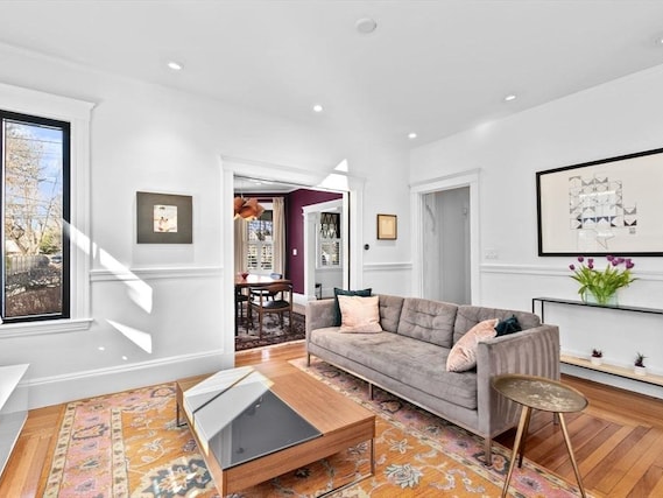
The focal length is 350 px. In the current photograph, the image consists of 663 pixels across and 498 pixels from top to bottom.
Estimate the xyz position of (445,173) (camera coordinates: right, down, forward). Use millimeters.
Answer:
(1594, -1055, 4879)

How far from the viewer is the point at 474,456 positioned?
7.03 ft

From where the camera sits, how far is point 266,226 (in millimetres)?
8700

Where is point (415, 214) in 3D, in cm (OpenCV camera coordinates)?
(129, -53, 536)

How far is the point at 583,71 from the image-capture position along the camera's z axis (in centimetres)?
311

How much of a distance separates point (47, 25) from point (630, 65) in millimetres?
4651

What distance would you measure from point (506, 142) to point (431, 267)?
2179mm

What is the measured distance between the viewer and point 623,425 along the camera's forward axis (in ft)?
8.29

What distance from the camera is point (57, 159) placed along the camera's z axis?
3.03 meters

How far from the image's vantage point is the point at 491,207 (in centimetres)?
433

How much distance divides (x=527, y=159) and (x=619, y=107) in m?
0.90

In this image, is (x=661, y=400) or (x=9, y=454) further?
(x=661, y=400)

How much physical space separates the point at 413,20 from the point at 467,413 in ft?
8.69

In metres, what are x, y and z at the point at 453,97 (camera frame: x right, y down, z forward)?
(1.28, -1.59, 3.67)

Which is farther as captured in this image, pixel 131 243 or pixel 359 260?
pixel 359 260

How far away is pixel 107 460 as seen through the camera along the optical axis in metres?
2.14

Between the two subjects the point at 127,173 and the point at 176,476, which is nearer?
the point at 176,476

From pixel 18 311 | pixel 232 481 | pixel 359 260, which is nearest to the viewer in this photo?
pixel 232 481

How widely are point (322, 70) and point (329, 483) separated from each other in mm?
3095

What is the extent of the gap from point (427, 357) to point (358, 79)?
2.53m

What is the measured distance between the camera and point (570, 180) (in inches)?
141

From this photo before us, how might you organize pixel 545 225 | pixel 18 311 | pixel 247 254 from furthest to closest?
1. pixel 247 254
2. pixel 545 225
3. pixel 18 311

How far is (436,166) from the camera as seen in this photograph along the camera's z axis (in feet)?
16.4
